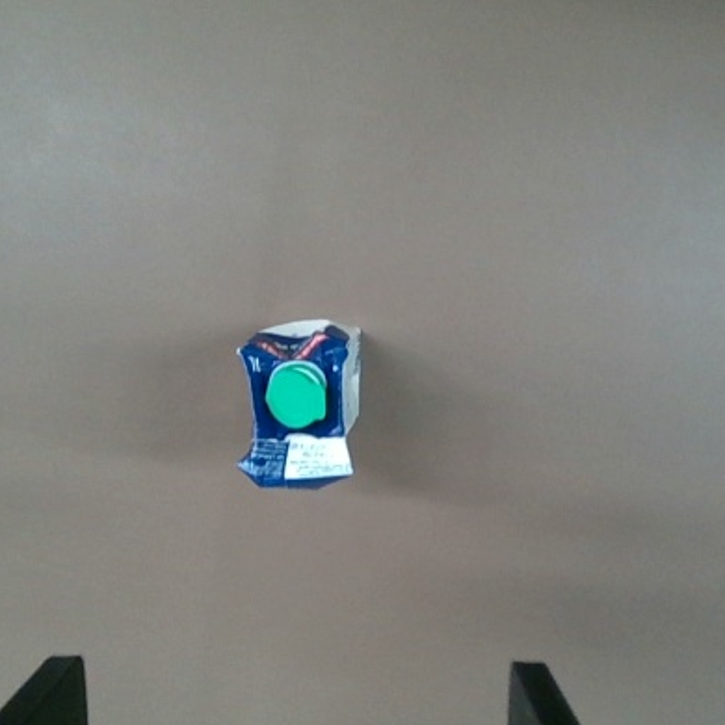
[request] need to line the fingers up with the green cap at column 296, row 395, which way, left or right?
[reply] The green cap at column 296, row 395? left.
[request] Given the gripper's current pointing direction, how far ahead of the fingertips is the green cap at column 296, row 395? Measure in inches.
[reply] The green cap at column 296, row 395: 8.5 in.
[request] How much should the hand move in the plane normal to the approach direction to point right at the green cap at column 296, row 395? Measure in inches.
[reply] It's 0.6 in left and 1.8 in up in the gripper's frame.
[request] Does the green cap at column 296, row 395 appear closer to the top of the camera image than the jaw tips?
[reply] Yes.
